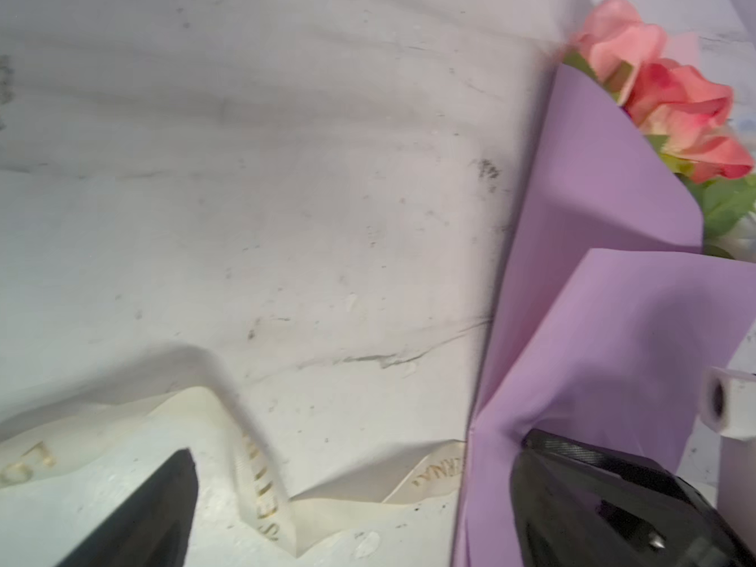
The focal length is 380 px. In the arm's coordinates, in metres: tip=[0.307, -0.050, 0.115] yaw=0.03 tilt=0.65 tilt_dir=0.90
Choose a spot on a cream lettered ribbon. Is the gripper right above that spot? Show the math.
Cream lettered ribbon: at (259, 487)
Where the gripper would land: (261, 373)
Error right in the image ≈ 0.000 m
Error up in the image ≈ -0.051 m
Image right, in the arm's axes = (cos(yaw), sin(yaw)) = (cos(0.03), sin(0.03)) = (1.000, 0.030)
Image up, in the arm's axes = (-sin(yaw), cos(yaw)) = (-0.030, 1.000)
Move = error right × image right + error up × image up = 0.000 × (1.000, 0.030) + (-0.051) × (-0.030, 1.000) = (0.002, -0.051) m
Goal = tip + move = (0.307, -0.050) + (0.002, -0.051) = (0.309, -0.101) m
Length of the move = √(0.002² + (-0.051)²) = 0.051 m
Lined up (within 0.02 m)? 0.051 ≥ 0.02, so no
